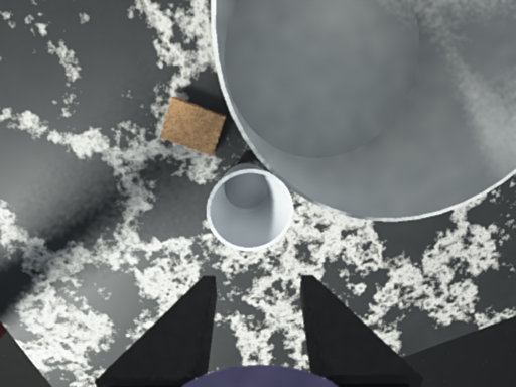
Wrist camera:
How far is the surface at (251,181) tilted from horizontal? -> 0 deg
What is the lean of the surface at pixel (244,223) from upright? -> 9 deg
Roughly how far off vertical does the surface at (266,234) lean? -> 9 deg
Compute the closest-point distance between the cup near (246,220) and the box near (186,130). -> 2.1 centimetres
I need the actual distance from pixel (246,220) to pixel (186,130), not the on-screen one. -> 10.5 centimetres
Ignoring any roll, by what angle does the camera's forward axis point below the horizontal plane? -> 72 deg
